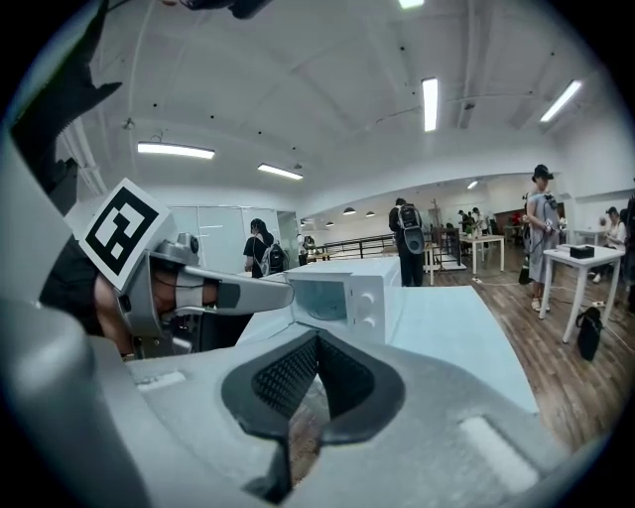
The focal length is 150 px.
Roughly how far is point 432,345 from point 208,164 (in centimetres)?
454.8

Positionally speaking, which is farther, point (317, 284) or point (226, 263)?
point (226, 263)

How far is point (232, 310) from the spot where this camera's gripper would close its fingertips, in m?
0.07

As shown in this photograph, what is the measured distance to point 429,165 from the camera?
2888mm

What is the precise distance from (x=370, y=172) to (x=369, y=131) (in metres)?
1.08

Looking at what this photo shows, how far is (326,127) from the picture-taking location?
9.076 ft

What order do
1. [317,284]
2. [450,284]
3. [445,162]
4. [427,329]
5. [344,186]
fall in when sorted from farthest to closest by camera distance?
1. [344,186]
2. [445,162]
3. [450,284]
4. [317,284]
5. [427,329]

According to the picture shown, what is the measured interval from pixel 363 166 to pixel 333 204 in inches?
57.17

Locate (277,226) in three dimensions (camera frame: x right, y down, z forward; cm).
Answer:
(-129.3, -87.2, 440.2)

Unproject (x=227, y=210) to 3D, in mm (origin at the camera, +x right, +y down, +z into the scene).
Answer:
(-2241, -1085, 3226)

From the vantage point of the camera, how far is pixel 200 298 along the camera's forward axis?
9.6cm

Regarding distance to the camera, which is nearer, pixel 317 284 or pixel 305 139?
pixel 317 284

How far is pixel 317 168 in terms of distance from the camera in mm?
4436

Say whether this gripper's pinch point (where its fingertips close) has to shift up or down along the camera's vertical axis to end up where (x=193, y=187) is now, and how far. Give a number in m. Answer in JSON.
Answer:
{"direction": "up", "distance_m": 1.574}

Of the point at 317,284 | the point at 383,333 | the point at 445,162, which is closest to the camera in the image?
the point at 383,333

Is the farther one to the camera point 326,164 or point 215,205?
point 326,164

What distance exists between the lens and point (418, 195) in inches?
154.20

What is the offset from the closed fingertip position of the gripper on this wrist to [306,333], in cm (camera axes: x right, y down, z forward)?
(-0.3, 0.3, -0.7)

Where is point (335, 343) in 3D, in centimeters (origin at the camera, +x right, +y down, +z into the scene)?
(1.0, 5.5, 8.5)

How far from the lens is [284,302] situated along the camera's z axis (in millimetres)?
149

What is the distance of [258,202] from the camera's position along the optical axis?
394.0 centimetres

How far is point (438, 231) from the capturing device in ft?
11.12

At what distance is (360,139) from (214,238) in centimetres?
435.3

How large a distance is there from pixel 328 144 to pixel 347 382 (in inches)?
175.72

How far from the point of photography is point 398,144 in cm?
307.0

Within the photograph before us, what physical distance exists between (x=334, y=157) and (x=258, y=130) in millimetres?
2381

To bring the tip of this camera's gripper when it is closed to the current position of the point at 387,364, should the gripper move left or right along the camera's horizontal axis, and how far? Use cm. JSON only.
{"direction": "right", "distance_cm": 3.7}
